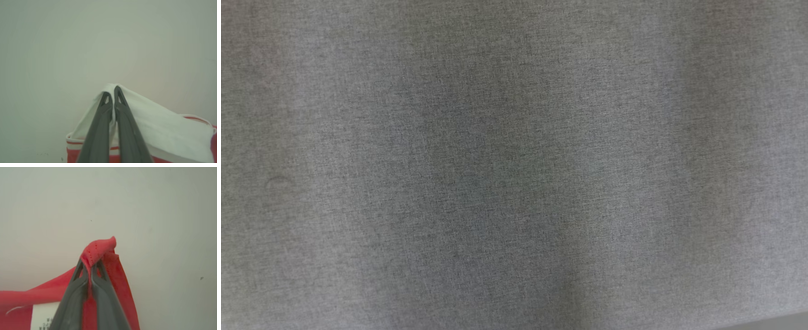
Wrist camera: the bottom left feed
Depth of the surface at [77, 181] from the viewer?
[A] 25.1 centimetres
[B] 59.7 centimetres
[C] 38.7 centimetres
A

Tell me the distance from the camera to the surface at [173, 177].
[A] 25.5 centimetres
[B] 13.0 centimetres
A

Does the surface at [142, 294] sit beyond the 17 centimetres mark from the camera?
[A] Yes
[B] No
A

